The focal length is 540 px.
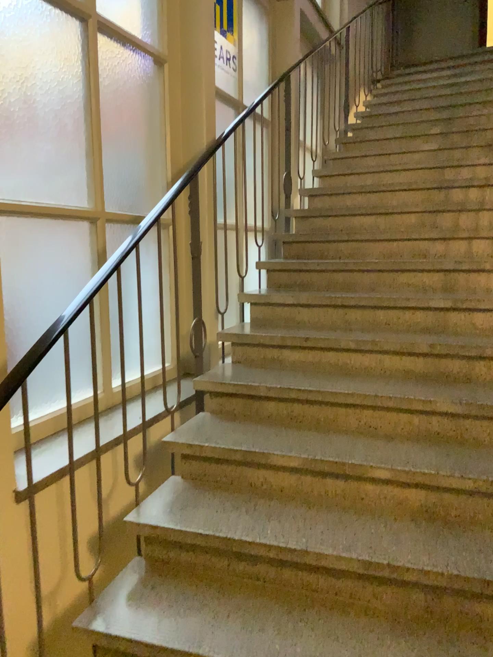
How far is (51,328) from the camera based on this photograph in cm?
150

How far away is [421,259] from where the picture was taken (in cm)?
308

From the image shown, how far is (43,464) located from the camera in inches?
71.9

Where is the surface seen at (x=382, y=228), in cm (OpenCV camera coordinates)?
(87, -59, 345)

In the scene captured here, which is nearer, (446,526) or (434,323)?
(446,526)

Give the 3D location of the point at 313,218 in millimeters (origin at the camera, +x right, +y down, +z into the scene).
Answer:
(467, -711, 3754)

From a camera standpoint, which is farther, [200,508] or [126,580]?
[200,508]

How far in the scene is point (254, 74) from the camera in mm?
4402

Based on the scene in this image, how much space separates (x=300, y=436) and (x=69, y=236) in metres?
1.25

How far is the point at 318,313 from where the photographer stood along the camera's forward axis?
2.80 meters

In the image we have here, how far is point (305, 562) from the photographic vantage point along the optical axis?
1.70 m

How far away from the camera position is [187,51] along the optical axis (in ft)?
9.86

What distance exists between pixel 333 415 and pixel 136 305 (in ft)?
3.02

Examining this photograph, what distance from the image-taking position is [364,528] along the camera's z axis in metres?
1.75

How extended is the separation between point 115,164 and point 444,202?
7.15ft

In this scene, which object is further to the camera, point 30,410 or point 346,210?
point 346,210

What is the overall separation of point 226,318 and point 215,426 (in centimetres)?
93

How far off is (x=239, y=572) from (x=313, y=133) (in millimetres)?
3651

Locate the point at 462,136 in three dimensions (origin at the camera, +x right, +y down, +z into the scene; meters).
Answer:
(1.73, -1.48, 4.34)

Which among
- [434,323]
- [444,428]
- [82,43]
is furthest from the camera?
[434,323]

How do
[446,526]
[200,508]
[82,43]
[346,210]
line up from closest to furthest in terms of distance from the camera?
[446,526] < [200,508] < [82,43] < [346,210]

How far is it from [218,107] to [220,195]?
81 centimetres

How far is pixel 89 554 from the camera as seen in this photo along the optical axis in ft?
6.79
